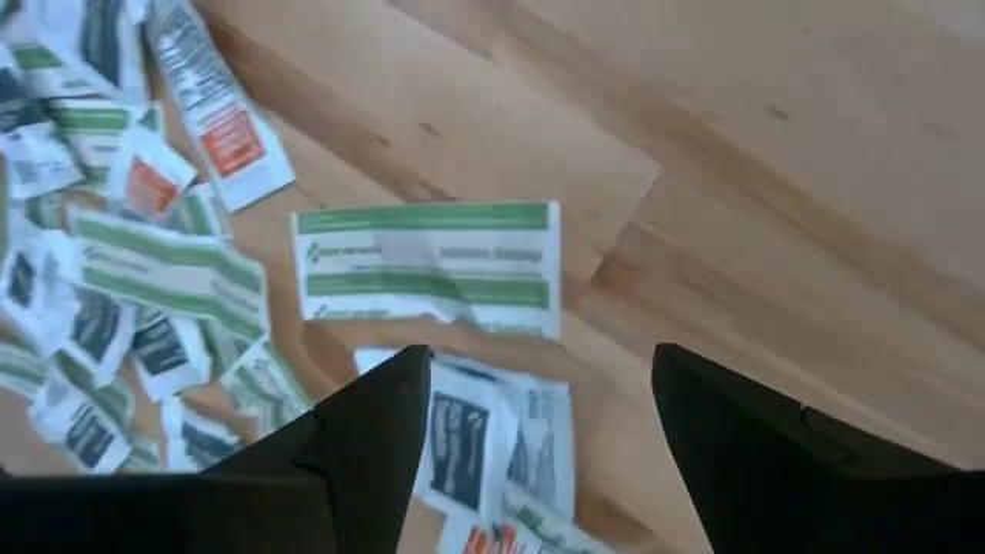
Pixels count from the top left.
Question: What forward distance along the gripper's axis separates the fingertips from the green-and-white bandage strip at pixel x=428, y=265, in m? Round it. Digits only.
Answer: 0.04

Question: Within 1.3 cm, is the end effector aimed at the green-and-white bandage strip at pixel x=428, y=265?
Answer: no

